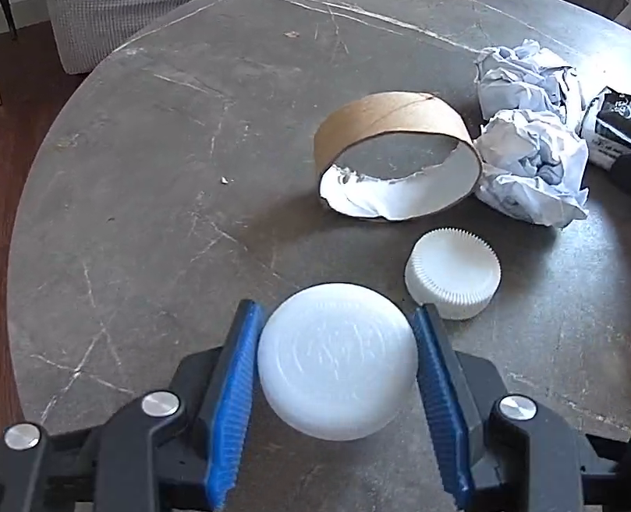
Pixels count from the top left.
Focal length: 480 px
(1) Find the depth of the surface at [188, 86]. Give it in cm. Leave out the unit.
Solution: 21
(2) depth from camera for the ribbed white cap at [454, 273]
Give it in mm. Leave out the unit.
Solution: 146
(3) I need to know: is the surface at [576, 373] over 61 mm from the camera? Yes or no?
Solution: yes
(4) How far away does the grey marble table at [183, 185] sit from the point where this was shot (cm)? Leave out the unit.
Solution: 18
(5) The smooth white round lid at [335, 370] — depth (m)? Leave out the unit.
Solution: 0.11
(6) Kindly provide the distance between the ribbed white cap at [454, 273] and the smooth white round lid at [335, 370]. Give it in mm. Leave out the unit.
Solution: 58
